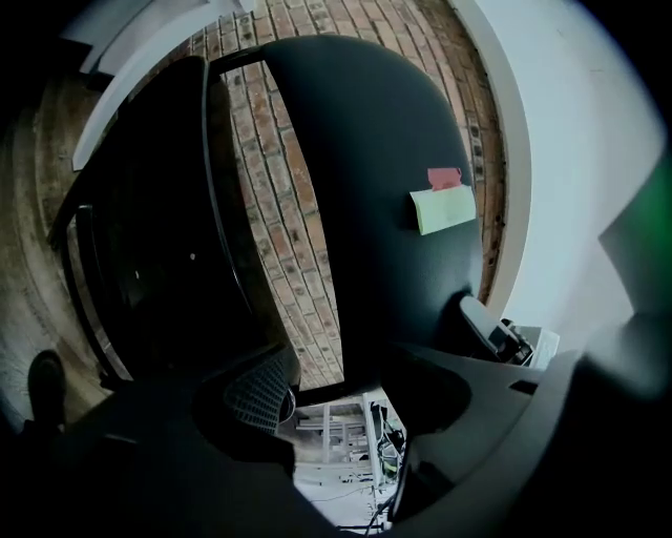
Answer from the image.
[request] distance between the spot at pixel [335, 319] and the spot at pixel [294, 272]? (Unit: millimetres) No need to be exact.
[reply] 251 mm.
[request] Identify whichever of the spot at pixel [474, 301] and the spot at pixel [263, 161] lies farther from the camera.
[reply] The spot at pixel [263, 161].
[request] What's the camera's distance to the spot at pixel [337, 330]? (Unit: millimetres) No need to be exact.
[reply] 629 mm.
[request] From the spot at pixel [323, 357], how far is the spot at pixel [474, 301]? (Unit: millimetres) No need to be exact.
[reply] 735 mm.
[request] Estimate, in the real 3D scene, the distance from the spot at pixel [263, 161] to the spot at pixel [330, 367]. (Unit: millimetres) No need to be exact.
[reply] 922 mm.
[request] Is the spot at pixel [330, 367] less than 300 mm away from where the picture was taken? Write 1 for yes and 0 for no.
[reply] 0
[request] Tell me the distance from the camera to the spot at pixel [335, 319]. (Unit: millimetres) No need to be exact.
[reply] 603 mm.
